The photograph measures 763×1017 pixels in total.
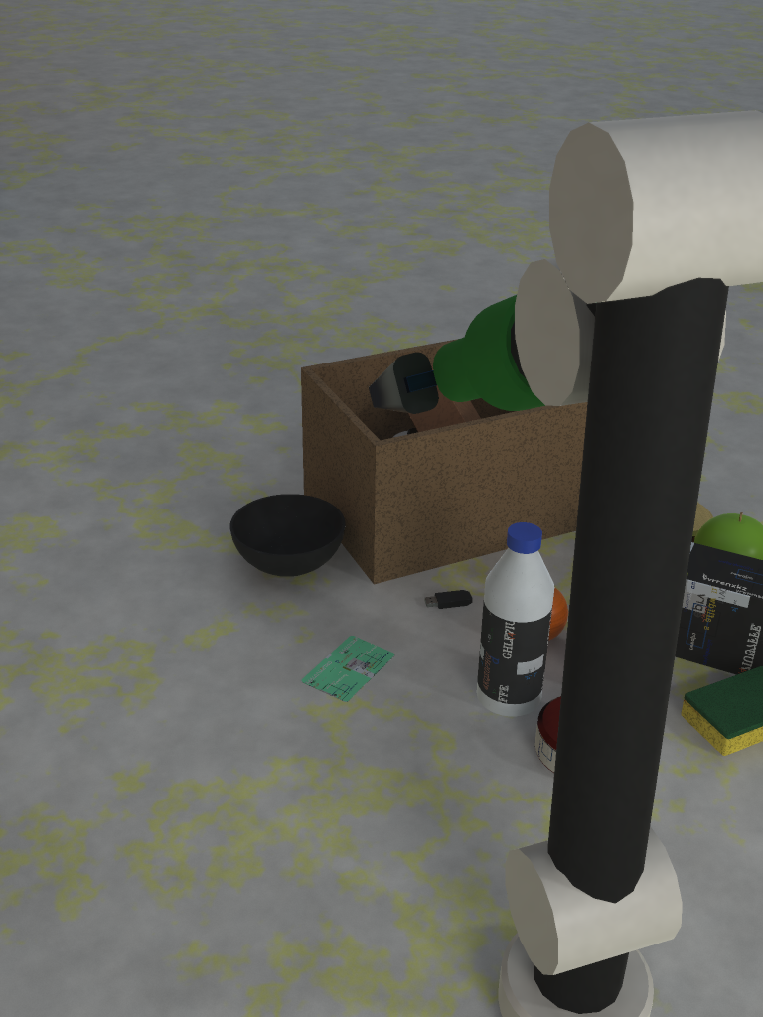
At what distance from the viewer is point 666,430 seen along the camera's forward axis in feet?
1.817

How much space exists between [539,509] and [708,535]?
187 millimetres

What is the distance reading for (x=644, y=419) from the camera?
55.2 cm

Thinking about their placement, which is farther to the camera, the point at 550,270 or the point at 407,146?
the point at 407,146

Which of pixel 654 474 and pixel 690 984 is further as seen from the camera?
pixel 690 984

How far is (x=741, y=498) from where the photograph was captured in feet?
4.586

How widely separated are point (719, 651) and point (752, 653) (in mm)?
31

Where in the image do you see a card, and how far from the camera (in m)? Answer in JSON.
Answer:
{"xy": [348, 668], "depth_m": 1.114}

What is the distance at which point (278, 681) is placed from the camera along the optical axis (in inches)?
43.21

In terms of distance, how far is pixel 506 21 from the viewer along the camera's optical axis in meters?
4.263

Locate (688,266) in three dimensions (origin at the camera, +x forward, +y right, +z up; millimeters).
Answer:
(507, 136, 107)

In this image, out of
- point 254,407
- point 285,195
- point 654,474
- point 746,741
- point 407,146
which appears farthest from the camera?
point 407,146

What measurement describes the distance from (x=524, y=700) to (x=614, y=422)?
0.539 meters

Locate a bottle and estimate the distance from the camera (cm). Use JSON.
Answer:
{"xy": [516, 626], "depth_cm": 100.6}

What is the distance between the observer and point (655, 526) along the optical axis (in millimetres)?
580

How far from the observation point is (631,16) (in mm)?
4402

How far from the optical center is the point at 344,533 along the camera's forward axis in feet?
4.214

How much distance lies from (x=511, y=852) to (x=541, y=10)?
435.9cm

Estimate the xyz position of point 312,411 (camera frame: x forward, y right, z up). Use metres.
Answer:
(1.293, -0.078, 0.109)
